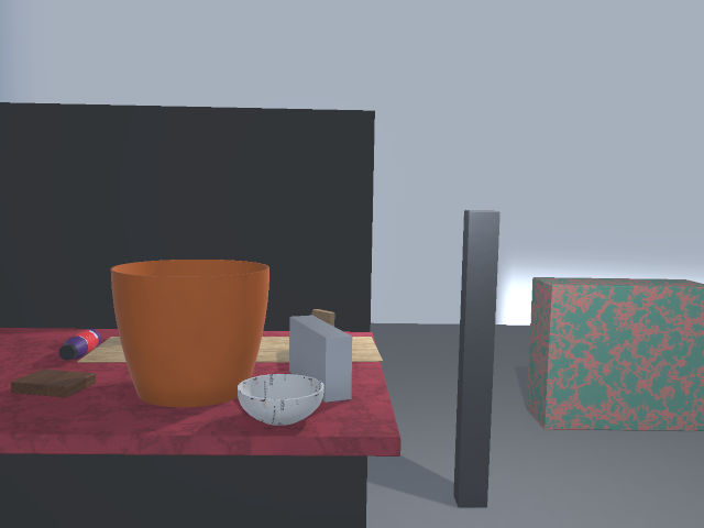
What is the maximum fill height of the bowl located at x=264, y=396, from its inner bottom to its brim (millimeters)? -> About 41 mm.
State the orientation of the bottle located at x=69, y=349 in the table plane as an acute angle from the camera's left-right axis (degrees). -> About 89 deg.
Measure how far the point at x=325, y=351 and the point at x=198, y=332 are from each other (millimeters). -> About 203 mm.
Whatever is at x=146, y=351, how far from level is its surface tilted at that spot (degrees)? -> About 79 deg.
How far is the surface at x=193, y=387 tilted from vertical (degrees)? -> About 16 deg.
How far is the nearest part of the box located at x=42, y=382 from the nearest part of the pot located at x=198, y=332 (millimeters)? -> About 79 mm.
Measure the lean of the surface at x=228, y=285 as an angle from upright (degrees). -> About 2 deg.
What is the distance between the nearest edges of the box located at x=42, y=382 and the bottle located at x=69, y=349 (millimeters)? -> About 95 mm.
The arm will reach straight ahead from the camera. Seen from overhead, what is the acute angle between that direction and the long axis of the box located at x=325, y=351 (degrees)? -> About 24 deg.
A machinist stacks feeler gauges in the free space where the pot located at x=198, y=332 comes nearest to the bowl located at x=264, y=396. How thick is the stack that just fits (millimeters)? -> About 40 mm.
